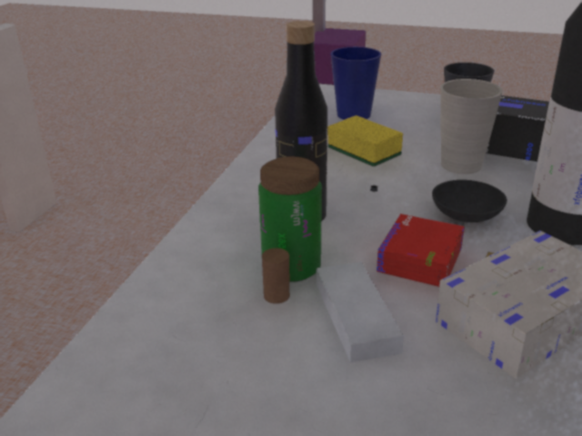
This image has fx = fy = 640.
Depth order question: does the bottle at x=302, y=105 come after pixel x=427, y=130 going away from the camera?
no

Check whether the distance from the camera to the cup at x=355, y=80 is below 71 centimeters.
no

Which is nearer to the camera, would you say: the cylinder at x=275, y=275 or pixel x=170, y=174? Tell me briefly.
The cylinder at x=275, y=275 is closest.

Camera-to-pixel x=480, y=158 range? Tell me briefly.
About 86.4 centimeters.

